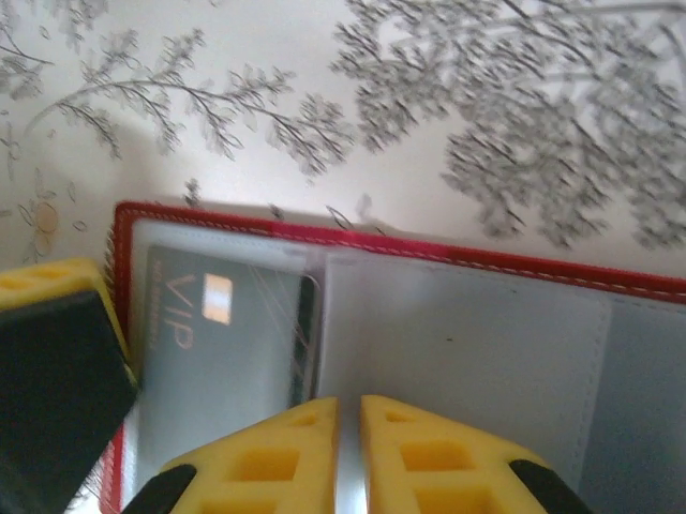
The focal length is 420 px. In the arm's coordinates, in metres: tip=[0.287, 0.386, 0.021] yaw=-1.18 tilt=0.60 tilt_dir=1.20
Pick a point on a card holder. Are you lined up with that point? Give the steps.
Card holder: at (450, 262)
Spot straight below the gripper: (361, 407)
Error right in the picture ≈ 0.020 m
Error up in the picture ≈ 0.034 m
Picture right, in the arm's axes = (cos(yaw), sin(yaw)) = (cos(-1.18), sin(-1.18)) = (0.381, -0.925)
Picture up, in the arm's axes = (-sin(yaw), cos(yaw)) = (0.925, 0.381)
Move = error right * picture right + error up * picture up = 0.020 * (0.381, -0.925) + 0.034 * (0.925, 0.381) = (0.039, -0.006) m
New position = tip + move = (0.287, 0.386) + (0.039, -0.006) = (0.326, 0.380) m
Length of the move = sqrt(0.039^2 + (-0.006)^2) = 0.039 m
Lined up (within 0.02 m)? 0.039 >= 0.02, so no
